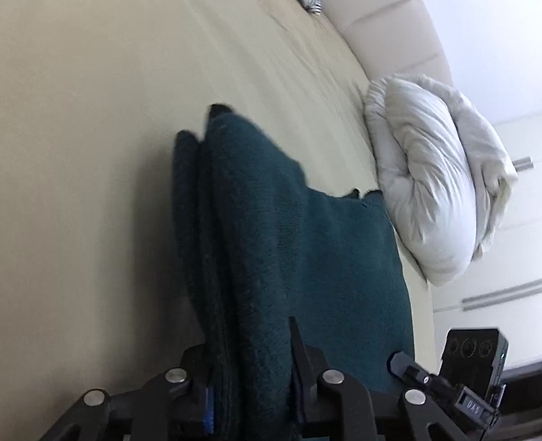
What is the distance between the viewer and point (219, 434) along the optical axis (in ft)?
0.230

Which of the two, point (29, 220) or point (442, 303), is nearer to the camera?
point (29, 220)

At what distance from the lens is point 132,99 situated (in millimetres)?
132

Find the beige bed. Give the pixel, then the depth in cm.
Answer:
[50, 143], 8.9 cm

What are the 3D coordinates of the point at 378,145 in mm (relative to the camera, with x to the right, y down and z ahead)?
(322, -229, 766)

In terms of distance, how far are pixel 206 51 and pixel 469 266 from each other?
212.4 cm

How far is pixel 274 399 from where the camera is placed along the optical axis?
0.257ft

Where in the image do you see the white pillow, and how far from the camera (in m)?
[437,175], 0.572 m

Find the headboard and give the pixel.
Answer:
[378, 12]

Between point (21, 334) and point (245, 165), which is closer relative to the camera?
point (21, 334)

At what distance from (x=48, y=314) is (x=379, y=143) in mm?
849

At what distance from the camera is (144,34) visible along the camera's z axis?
0.498ft

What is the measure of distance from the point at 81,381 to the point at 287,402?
7.8 centimetres

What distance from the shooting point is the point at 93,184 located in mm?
103

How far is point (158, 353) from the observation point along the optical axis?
0.341ft

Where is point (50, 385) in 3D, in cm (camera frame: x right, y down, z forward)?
(-7.9, 5.7, 6.1)

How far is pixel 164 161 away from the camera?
14.1cm

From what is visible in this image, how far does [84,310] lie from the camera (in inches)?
3.33

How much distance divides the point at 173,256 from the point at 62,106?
9.5 centimetres

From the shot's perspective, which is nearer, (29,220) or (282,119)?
(29,220)
